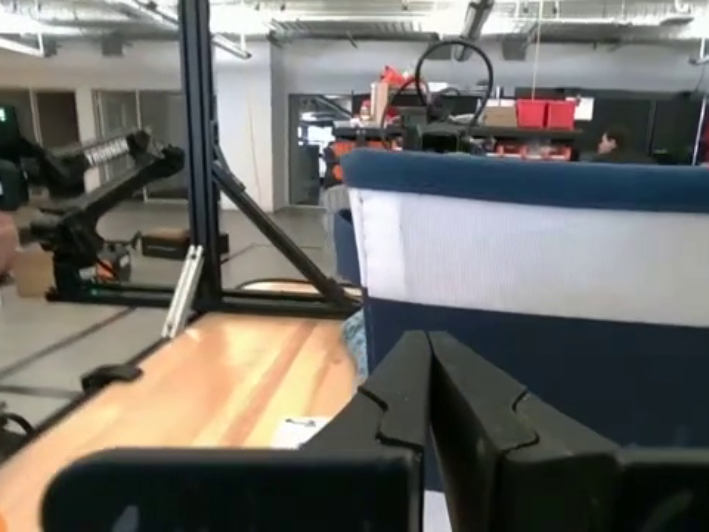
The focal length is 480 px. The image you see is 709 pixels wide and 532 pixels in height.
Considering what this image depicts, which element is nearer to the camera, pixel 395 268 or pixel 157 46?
pixel 395 268

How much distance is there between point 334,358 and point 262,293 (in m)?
0.247

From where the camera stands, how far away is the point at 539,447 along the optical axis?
0.056m

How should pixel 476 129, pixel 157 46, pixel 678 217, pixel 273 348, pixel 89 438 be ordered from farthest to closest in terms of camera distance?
pixel 157 46 > pixel 476 129 > pixel 273 348 > pixel 89 438 > pixel 678 217

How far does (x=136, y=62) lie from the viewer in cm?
494.0

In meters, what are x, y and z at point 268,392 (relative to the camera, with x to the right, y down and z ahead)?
(-0.093, 0.137, 0.521)

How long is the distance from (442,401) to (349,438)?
0.093 ft

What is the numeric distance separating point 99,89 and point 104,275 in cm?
502.6

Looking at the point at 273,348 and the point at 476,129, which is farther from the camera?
the point at 476,129

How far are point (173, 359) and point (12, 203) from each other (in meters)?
0.240

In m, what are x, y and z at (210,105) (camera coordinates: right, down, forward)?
(-0.207, -0.232, 0.701)

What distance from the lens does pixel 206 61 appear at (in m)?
0.686

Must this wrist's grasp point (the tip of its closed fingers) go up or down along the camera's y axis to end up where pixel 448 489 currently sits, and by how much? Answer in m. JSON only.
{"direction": "down", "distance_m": 0.021}

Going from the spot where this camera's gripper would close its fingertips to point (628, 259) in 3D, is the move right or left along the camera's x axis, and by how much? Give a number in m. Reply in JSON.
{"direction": "right", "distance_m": 0.049}

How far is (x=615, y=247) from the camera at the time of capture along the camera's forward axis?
0.110 metres

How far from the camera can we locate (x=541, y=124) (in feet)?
6.505

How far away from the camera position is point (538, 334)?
0.120 metres

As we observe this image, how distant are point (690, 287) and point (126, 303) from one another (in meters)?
0.821

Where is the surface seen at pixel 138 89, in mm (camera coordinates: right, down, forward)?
(-2210, -1807, 4987)

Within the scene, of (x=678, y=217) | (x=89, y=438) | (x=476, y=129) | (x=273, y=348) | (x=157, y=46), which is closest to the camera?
(x=678, y=217)

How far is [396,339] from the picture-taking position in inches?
5.16

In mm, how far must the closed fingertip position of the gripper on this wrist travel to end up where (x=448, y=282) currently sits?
22

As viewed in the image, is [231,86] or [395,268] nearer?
[395,268]

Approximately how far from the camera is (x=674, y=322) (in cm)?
11.3

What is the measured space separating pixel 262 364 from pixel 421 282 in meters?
0.497

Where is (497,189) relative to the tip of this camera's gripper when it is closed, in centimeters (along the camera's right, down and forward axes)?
(1.8, -3.7, 0.5)

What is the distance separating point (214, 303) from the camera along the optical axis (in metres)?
0.770
